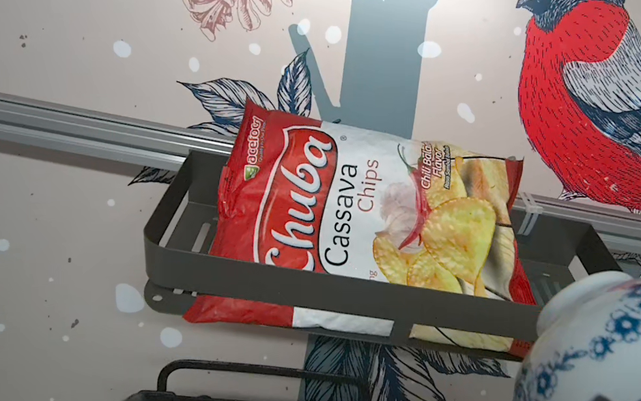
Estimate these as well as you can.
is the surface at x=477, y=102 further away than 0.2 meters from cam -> yes
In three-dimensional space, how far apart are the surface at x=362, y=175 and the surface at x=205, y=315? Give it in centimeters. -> Just about 15.7 centimeters.
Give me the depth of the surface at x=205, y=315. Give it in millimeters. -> It's 339 millimeters away.
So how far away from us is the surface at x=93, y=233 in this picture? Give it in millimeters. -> Its depth is about 496 millimeters.
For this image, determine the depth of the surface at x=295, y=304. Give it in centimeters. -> Approximately 33.5 centimeters.
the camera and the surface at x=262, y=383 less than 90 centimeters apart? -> yes
